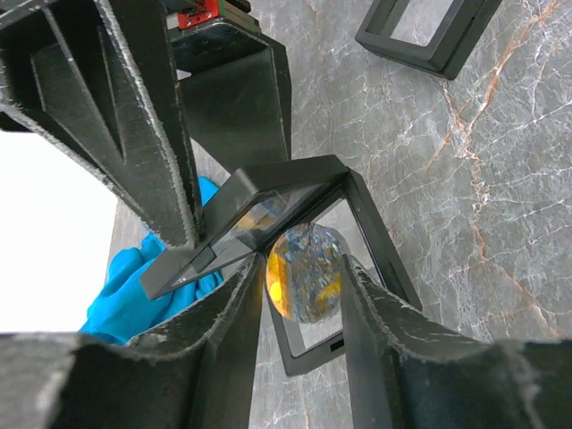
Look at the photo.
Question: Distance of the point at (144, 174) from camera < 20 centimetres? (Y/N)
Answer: Y.

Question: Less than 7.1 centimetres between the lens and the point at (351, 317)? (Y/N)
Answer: N.

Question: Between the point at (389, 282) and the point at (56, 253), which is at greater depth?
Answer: The point at (56, 253).

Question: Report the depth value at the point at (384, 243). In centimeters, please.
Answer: About 14.3 centimetres.

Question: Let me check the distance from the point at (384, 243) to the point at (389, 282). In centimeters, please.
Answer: About 1.5 centimetres.

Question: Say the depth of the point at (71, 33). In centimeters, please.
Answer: About 11.8 centimetres.

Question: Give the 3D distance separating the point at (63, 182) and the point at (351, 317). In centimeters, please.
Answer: About 65.8 centimetres.

